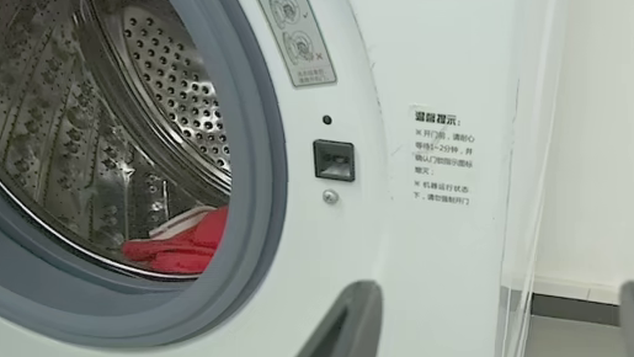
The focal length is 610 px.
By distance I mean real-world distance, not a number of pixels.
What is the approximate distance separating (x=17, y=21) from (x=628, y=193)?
783 mm

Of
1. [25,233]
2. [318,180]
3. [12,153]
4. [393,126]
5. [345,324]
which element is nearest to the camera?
[345,324]

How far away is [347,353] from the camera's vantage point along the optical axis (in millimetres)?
93

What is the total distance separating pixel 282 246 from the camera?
1.288ft

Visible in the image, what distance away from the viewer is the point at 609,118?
2.693ft

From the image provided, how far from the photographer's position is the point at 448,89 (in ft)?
0.951

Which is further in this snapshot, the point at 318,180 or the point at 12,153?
the point at 12,153

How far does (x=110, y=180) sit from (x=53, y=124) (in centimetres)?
8.1

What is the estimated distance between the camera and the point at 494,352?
0.337 meters

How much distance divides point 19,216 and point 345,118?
0.370 metres

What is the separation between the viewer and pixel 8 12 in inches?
29.52

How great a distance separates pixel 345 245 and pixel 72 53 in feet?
1.915

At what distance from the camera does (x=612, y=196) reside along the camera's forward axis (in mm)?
855

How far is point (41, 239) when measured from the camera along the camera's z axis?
586mm

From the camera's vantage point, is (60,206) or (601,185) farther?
(601,185)

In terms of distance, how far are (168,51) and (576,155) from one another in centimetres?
56.6

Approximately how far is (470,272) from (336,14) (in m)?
0.147

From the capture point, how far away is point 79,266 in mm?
571

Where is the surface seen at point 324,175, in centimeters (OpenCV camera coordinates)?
(0.4, -0.2, 35.6)

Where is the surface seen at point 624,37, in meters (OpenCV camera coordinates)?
(0.406, -0.198, 0.778)

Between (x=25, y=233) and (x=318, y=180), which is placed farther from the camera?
(x=25, y=233)

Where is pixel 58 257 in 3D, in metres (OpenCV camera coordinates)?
(-0.209, 0.069, 0.575)

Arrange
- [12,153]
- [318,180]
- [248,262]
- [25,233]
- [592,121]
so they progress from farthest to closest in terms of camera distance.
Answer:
1. [592,121]
2. [12,153]
3. [25,233]
4. [248,262]
5. [318,180]
